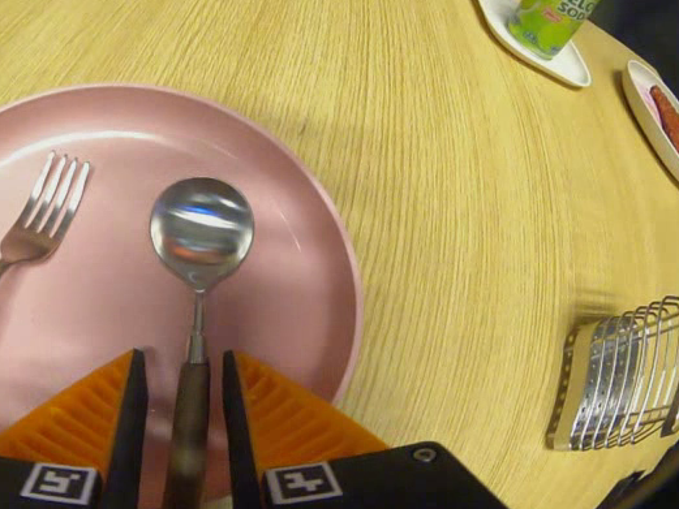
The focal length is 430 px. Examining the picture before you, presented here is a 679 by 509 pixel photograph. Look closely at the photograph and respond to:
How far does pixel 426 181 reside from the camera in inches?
9.84

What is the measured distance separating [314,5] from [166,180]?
0.734 feet

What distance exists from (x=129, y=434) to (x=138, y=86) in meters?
0.168

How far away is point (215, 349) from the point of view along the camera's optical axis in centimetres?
17.0

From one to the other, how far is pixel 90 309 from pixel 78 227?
0.143 feet

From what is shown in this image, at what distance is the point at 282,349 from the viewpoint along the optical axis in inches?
6.99

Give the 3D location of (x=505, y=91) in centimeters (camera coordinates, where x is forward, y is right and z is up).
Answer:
(31.9, 15.1, 14.2)

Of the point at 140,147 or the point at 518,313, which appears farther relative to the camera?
the point at 518,313

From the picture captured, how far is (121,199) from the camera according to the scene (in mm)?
174

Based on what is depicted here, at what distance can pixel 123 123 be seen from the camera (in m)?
0.178

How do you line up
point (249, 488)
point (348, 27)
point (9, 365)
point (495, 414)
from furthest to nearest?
point (348, 27) > point (495, 414) > point (9, 365) > point (249, 488)

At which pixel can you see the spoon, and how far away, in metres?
(194,313), 0.160 metres

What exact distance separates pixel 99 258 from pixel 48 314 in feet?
0.122

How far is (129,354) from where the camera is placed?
0.448ft

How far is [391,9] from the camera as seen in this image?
1.048 feet

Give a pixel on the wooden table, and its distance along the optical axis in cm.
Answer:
(385, 130), 25.4 cm

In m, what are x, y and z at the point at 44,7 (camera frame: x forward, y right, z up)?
(0.204, -0.201, 0.207)

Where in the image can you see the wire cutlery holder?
(634, 371)

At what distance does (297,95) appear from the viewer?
0.795 ft

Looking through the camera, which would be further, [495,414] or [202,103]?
[495,414]

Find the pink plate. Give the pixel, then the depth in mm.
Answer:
(111, 130), 178 mm
